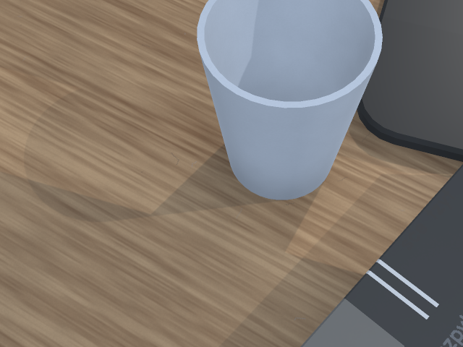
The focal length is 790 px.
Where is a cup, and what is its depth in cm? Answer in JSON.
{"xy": [286, 70], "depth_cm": 39.0}
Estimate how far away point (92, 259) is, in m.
0.379
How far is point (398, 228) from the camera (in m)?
0.384
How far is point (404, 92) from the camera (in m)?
0.413
